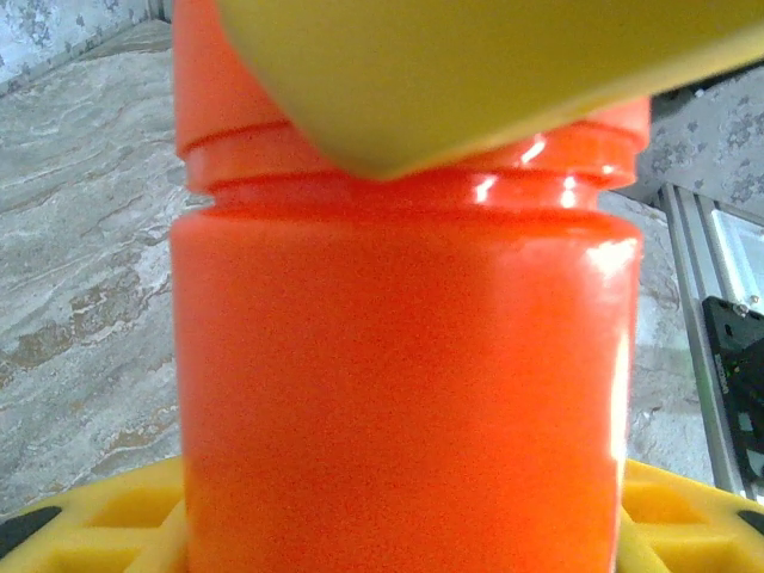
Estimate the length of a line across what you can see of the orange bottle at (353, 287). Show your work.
Real span ≈ 5.2 cm
Opposite edges: (174, 286), (637, 291)
Span in pixels = sqrt((637 - 174)^2 + (291 - 286)^2) = 463 px
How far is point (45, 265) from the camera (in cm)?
34.5
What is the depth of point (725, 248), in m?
0.569
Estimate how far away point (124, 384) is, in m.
0.304
